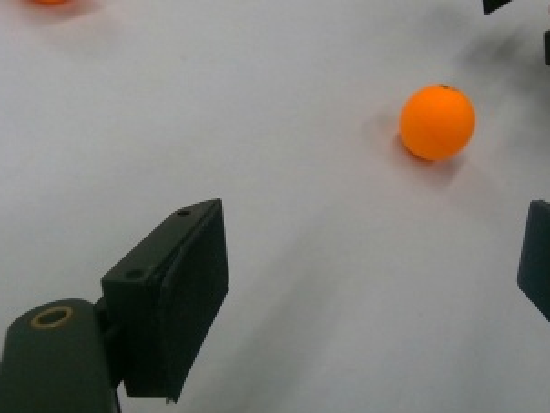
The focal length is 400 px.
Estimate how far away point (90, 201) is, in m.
0.160
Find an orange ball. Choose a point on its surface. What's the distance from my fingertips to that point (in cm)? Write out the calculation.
Where the fingertips would meet: at (368, 225), depth ≈ 11.2 cm
Orange ball: at (439, 113), depth ≈ 19.9 cm
Ahead = object depth - fingertip depth = 19.9 - 11.2 = 8.7 cm
Right of the fingertips ≈ 4.4 cm
Down from the fingertips ≈ -5.5 cm
Distance = sqrt(ahead^2 + right^2 + down^2) = sqrt(8.7^2 + 4.4^2 + (-5.5)^2) = 11.2 cm
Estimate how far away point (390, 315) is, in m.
0.169
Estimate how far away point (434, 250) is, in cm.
19.4
